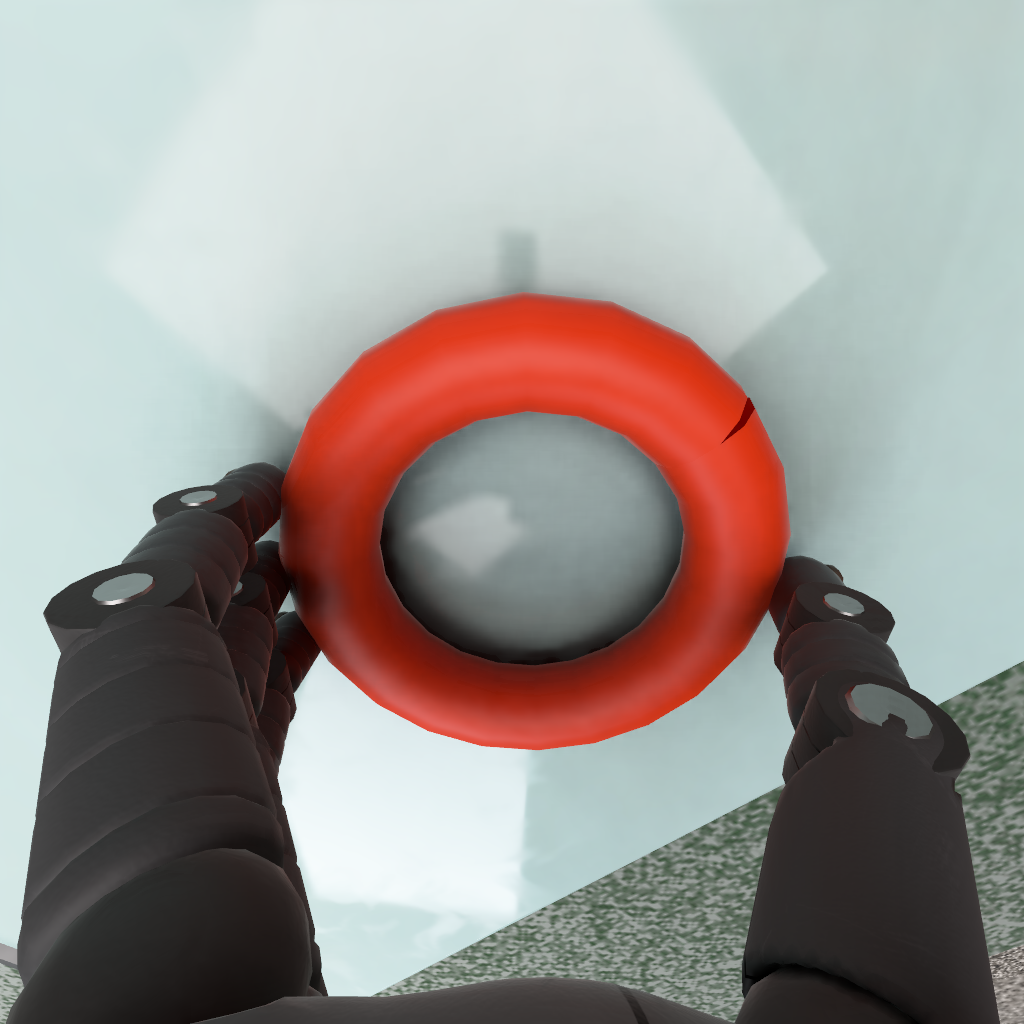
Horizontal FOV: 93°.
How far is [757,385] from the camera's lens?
0.411ft

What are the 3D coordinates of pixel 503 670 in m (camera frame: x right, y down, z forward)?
(-0.003, 0.050, 0.153)

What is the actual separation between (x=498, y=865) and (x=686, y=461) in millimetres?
207

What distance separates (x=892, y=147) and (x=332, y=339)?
13.3 centimetres

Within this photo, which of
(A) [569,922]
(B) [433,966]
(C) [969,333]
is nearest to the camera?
(C) [969,333]

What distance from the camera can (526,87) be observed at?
0.10m

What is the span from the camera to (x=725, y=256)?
113 mm

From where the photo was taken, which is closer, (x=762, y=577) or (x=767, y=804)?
(x=762, y=577)

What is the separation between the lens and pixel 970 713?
0.616 feet

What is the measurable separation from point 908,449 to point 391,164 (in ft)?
0.49

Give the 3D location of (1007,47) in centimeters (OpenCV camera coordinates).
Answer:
(9.9, -9.3, 9.6)

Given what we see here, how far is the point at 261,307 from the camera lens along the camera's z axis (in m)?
0.12

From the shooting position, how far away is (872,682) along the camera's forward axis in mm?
86

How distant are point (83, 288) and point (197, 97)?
53mm

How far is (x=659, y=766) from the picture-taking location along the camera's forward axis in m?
0.19

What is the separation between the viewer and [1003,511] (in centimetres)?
14.0

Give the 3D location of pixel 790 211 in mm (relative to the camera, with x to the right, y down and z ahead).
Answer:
(63, -68, 109)

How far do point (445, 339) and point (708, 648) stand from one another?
0.10 m

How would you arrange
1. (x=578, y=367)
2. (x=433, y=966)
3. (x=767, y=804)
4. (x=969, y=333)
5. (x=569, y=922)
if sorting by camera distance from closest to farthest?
(x=578, y=367) < (x=969, y=333) < (x=767, y=804) < (x=569, y=922) < (x=433, y=966)

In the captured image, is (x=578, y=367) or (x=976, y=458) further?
(x=976, y=458)

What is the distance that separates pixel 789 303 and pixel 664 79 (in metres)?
0.06

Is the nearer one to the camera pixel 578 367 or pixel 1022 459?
pixel 578 367

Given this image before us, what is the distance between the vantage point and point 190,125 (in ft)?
0.34
